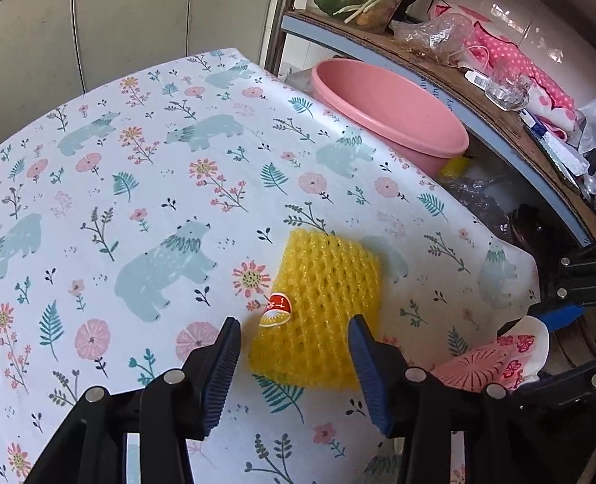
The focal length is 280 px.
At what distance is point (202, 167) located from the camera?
7.45 inches

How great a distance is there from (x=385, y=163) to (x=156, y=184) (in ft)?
0.601

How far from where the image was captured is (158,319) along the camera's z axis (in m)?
0.125

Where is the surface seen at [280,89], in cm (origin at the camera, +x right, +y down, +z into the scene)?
(-1.8, -16.0, 26.3)

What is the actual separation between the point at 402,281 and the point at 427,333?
37 millimetres

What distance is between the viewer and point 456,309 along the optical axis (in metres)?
0.161

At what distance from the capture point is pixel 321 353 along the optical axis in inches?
4.72

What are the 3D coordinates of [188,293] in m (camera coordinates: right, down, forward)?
(-0.057, 0.027, 0.137)

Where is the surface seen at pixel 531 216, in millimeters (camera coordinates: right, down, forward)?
(682, -82, 605)

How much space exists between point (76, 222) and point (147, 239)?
58 mm

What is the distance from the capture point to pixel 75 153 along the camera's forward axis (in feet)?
0.561

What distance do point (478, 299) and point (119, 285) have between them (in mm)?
232

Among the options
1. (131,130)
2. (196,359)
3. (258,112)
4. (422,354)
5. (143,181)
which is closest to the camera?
(196,359)

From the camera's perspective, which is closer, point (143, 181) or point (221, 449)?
point (221, 449)

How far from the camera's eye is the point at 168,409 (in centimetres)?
6.0

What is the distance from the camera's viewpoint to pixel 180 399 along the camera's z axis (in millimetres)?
68

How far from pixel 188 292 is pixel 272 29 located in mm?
646

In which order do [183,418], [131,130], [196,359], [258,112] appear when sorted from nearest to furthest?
[183,418], [196,359], [131,130], [258,112]

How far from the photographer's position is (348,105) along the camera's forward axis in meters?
0.258

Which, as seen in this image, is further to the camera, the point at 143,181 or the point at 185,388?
the point at 143,181

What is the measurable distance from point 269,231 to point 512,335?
0.148 meters

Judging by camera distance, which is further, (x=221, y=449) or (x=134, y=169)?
(x=134, y=169)

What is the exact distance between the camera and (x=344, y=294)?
137 mm
